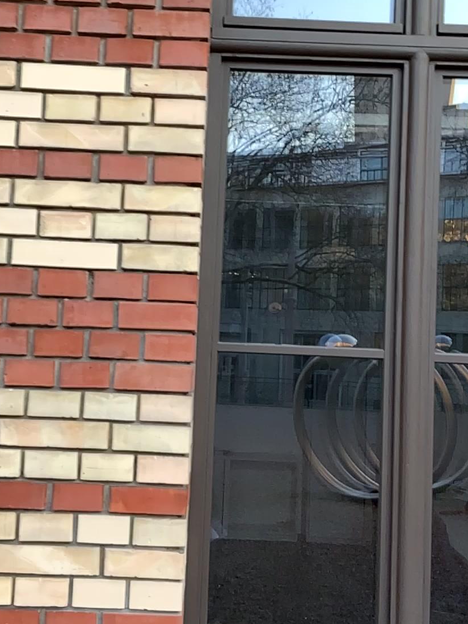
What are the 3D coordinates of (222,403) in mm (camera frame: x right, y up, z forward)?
(-34, -245, 2460)

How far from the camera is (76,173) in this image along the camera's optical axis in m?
2.10

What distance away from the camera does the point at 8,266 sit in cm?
209

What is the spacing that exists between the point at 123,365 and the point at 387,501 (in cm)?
80

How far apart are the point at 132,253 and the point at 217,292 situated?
0.36m

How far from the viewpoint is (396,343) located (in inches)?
92.7

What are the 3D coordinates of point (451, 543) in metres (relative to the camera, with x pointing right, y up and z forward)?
(0.98, -1.04, 4.18)

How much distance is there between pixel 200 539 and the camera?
8.11 feet

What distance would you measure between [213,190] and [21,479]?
874 mm

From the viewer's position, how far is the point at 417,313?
235 centimetres

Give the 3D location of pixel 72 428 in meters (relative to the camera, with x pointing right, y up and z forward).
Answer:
(-0.37, -0.27, 2.08)

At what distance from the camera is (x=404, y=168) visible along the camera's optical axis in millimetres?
2369

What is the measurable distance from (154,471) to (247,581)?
0.89 metres

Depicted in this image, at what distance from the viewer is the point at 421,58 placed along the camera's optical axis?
2.38m

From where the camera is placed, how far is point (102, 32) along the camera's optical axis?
2.12 metres

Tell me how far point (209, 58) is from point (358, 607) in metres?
1.72

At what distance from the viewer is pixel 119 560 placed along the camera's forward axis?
2.08 m
